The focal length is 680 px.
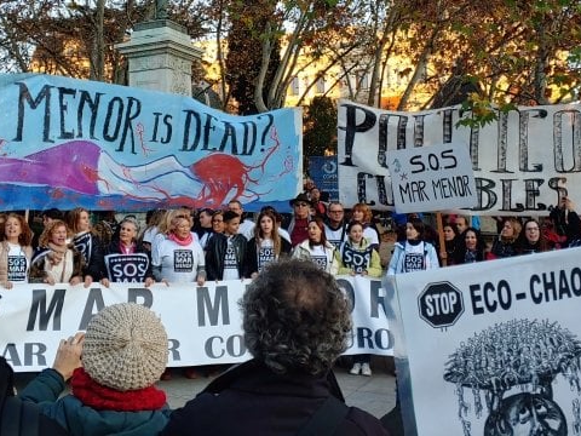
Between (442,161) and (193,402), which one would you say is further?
(442,161)

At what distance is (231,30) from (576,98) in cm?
1500

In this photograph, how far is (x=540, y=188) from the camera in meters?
7.73

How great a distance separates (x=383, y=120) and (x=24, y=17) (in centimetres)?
1524

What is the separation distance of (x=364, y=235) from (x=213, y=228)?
1654 millimetres

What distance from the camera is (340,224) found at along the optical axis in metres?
8.09

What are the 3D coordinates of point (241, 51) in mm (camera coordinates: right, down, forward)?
(-1809, -6125, 24971)

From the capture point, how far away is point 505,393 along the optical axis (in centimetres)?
192

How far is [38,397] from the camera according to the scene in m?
2.06

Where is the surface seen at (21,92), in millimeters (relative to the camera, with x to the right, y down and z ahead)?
(-2712, -1261, 6792)

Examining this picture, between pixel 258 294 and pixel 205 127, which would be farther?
pixel 205 127

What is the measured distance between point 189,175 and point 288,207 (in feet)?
6.09

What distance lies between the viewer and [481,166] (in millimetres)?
7908

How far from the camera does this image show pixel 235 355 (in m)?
6.19

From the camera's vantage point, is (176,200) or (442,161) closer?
(442,161)

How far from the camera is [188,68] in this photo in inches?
387

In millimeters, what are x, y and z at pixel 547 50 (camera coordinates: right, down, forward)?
(3396, -2215, 9039)

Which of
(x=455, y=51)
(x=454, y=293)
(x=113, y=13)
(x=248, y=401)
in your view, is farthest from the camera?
(x=113, y=13)

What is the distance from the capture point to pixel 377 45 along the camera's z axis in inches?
792

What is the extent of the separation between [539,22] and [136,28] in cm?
547

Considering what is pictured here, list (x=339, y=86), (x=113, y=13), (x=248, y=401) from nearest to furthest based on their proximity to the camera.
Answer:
(x=248, y=401) < (x=113, y=13) < (x=339, y=86)

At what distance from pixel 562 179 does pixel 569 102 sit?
3.15 ft

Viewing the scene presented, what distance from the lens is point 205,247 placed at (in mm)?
7048
